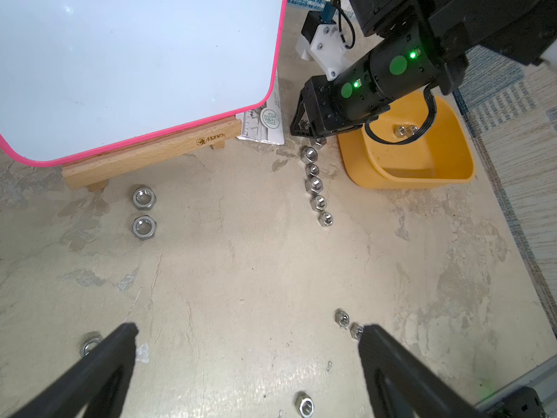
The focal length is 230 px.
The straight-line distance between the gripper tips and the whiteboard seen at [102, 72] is 0.215 metres.
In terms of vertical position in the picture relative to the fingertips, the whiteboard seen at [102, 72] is further up.
